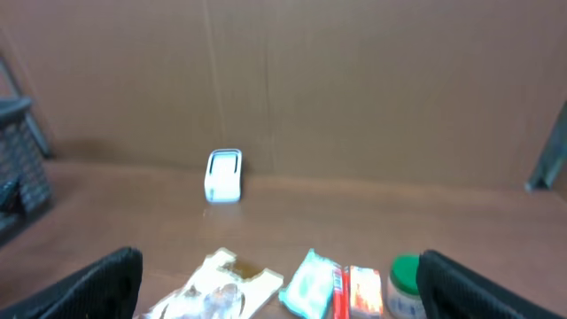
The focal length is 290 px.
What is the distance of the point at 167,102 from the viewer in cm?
82.7

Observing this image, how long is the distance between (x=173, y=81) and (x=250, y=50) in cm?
24.5

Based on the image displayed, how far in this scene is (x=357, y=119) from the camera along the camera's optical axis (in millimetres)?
726

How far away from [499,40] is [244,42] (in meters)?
0.543

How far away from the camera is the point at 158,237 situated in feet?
2.136

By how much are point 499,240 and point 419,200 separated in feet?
0.577

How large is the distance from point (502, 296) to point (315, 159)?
0.749m

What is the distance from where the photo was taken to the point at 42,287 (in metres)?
0.549

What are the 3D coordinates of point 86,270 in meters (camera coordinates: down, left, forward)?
(0.029, 0.050, 0.073)

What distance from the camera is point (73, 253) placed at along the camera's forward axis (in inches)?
24.38

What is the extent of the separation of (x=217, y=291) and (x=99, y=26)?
0.739 metres

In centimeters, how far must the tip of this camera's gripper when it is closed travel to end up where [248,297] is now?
43.9

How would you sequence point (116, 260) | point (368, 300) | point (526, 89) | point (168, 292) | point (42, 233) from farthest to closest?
1. point (42, 233)
2. point (526, 89)
3. point (168, 292)
4. point (368, 300)
5. point (116, 260)

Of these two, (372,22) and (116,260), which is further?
(372,22)

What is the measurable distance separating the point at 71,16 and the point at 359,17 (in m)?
0.749

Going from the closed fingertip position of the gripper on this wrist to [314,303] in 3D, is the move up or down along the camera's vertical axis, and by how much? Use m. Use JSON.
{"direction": "down", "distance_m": 0.202}

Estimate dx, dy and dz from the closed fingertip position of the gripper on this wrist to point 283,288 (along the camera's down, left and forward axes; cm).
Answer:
(20.0, -0.4, 42.1)

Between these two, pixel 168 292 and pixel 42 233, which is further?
pixel 42 233

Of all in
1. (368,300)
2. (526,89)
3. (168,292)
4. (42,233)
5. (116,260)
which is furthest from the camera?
(42,233)

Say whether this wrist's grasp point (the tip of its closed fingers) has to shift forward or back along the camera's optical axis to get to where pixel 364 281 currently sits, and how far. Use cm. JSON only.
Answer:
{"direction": "forward", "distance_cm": 39.7}

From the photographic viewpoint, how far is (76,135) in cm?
97.9

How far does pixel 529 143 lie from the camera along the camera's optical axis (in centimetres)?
66.5

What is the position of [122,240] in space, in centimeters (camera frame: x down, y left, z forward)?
(18.7, 36.0, 64.9)

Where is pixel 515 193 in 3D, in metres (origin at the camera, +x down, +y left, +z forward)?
(0.089, -0.587, 0.713)

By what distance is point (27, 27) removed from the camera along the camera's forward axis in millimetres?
813

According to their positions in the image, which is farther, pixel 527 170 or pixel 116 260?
pixel 527 170

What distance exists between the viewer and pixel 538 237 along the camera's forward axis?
1.918ft
